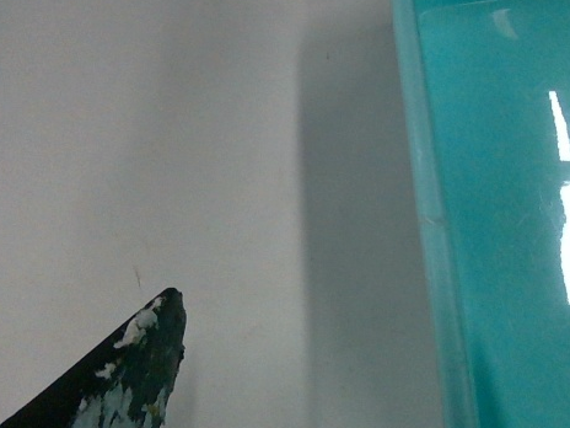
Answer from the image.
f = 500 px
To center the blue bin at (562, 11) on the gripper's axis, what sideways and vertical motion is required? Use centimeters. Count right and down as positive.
7.9, -3.1
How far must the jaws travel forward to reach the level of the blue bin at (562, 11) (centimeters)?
13.4
